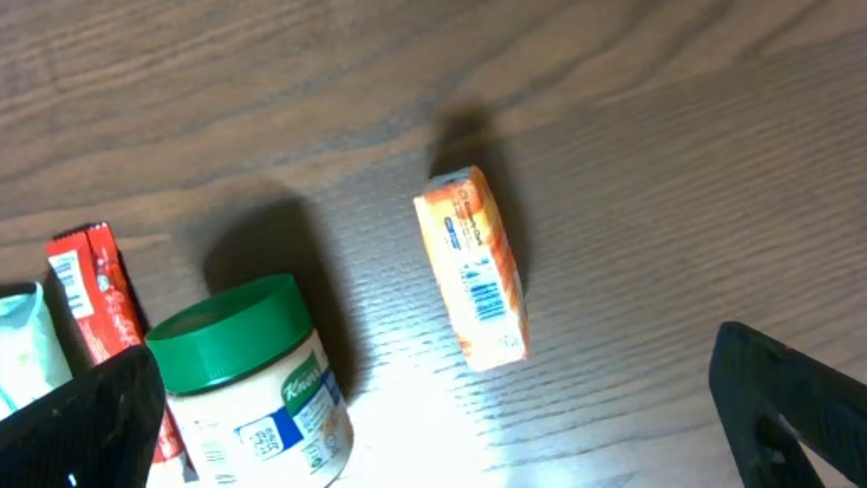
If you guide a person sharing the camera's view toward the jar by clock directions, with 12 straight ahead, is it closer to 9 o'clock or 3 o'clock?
9 o'clock
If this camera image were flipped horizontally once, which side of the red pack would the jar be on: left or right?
left
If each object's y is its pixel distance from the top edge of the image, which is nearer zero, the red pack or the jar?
the red pack
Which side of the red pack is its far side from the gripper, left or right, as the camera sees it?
left
